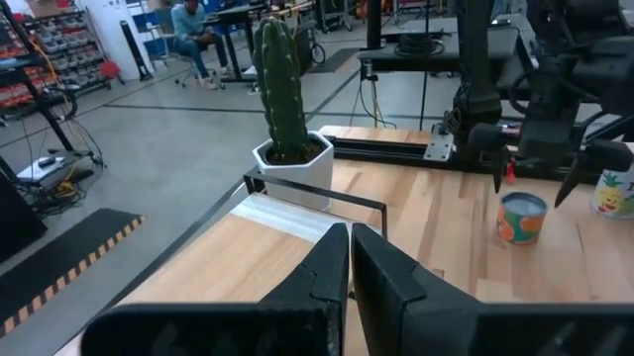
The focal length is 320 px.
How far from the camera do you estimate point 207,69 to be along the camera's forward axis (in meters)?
5.144

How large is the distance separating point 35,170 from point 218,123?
1.655 m

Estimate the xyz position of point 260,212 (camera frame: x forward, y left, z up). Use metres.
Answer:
(0.412, 0.077, -0.040)

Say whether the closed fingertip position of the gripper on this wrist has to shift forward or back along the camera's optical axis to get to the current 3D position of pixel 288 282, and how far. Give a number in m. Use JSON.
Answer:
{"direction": "back", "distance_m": 0.044}

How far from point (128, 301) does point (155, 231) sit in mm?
1982

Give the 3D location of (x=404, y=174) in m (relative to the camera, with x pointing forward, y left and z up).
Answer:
(0.695, -0.183, 0.014)

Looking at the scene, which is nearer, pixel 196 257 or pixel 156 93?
pixel 196 257

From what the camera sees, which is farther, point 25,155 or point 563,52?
point 25,155

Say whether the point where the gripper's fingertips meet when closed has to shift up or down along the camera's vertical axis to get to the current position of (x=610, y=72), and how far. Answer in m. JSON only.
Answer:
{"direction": "up", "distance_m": 0.133}

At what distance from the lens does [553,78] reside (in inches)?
15.83

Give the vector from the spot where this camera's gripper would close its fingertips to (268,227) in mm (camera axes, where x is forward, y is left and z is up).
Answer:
(274, 71, -37)

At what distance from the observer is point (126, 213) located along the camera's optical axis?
231.6 cm

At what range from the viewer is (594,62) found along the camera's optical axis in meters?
0.353

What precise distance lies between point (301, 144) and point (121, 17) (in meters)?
6.127

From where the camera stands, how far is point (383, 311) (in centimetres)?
6.8

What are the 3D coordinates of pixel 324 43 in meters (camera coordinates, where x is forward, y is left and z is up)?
(5.876, -0.083, 2.541)

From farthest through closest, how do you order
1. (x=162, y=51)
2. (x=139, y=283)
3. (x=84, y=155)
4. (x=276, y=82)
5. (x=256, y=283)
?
(x=162, y=51) > (x=84, y=155) > (x=139, y=283) > (x=276, y=82) > (x=256, y=283)

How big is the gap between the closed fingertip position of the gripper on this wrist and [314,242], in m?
0.247

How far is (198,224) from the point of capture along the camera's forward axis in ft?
6.819

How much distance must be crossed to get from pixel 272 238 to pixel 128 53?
20.696ft

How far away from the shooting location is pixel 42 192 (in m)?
2.512

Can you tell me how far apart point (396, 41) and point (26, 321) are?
7.099 feet

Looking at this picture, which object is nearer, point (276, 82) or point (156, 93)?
point (276, 82)

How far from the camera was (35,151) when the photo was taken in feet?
10.214

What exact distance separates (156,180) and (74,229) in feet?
2.164

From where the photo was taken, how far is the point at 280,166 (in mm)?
518

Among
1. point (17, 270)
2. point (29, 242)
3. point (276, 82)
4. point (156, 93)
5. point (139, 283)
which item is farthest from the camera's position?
point (156, 93)
